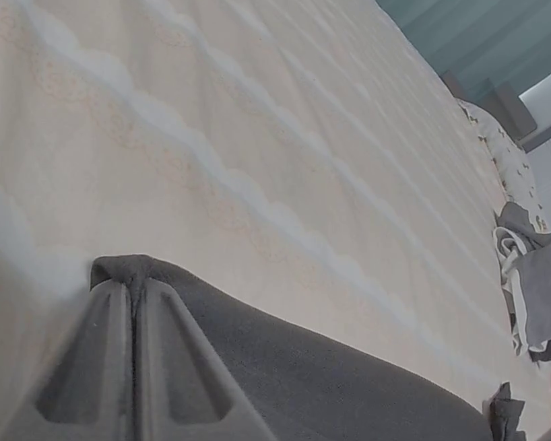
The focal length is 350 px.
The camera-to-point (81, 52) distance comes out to 11.4cm.
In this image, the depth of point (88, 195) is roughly 10.3cm.
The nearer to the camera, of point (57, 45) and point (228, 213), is point (57, 45).
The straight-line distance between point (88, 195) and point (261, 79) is 15.4cm.
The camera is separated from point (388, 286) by 25.3cm.
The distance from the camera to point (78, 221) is 9.9cm.
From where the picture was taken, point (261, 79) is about 22.0cm away.
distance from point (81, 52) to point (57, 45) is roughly 1.1cm
